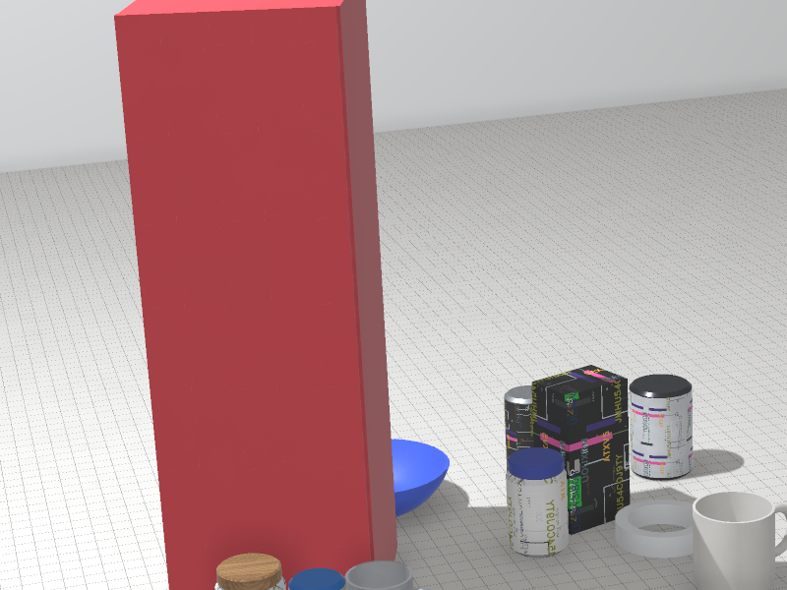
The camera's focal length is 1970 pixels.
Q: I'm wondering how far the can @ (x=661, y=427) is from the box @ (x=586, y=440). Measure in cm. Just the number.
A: 16
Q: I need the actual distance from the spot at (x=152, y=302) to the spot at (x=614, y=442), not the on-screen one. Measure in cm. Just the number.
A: 59
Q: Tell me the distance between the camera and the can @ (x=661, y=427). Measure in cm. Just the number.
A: 229
